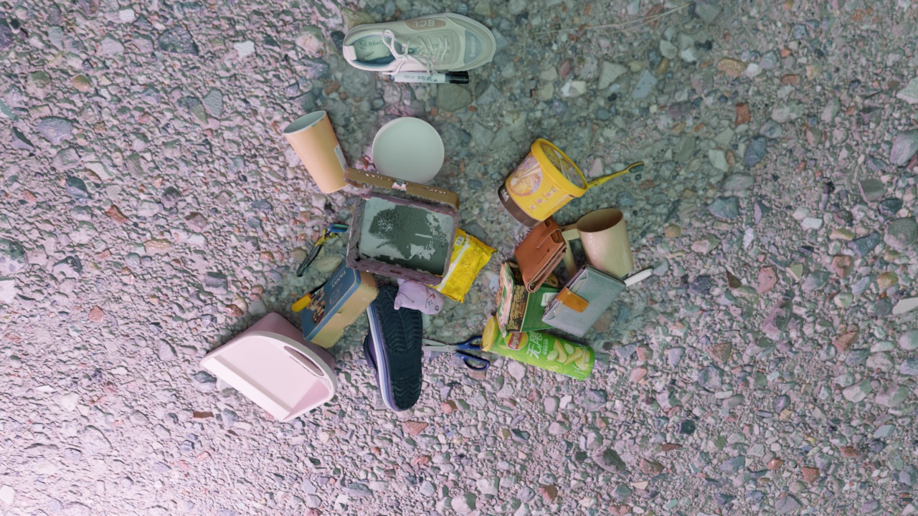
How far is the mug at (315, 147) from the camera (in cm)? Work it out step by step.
Edges: (300, 116), (337, 191)
Actual size across the line of sight ≈ 13.9 cm
Apparent size = √((337 − 300)² + (191 − 116)²) = 84 px
Focal length ≈ 660 px
Distance from the camera = focal length × actual size ÷ apparent size = 660 × 13.9 ÷ 84 = 109.2 cm
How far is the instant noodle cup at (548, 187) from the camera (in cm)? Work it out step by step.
Edges: (511, 215), (569, 157)
Actual size across the line of sight ≈ 13.9 cm
Apparent size = √((569 − 511)² + (215 − 157)²) = 82 px
Distance from the camera = focal length × actual size ÷ apparent size = 660 × 13.9 ÷ 82 = 111.9 cm
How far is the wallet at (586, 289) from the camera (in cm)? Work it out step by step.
Edges: (608, 274), (559, 329)
Actual size across the line of sight ≈ 13.0 cm
Apparent size = √((608 − 559)² + (329 − 274)²) = 74 px
Distance from the camera = focal length × actual size ÷ apparent size = 660 × 13.0 ÷ 74 = 115.9 cm
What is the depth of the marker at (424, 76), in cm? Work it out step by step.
Edges: (390, 77), (469, 77)
Actual size across the line of sight ≈ 12.9 cm
Apparent size = 469 − 390 = 79 px
Distance from the camera = focal length × actual size ÷ apparent size = 660 × 12.9 ÷ 79 = 107.8 cm
